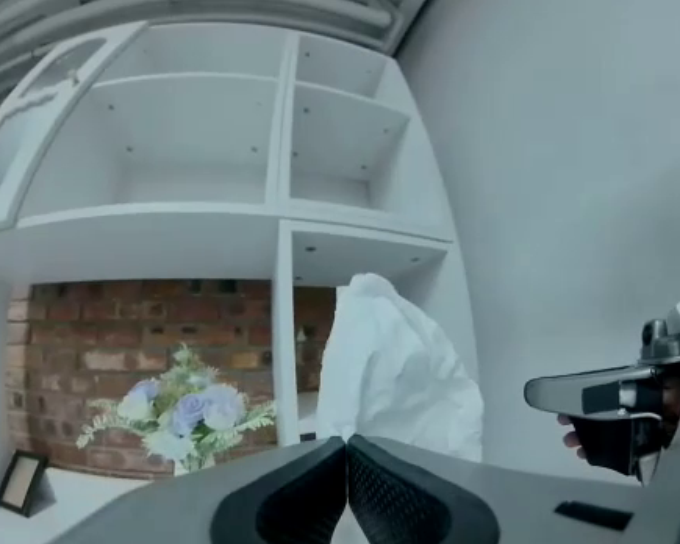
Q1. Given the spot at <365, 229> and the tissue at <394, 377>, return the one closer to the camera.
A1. tissue at <394, 377>

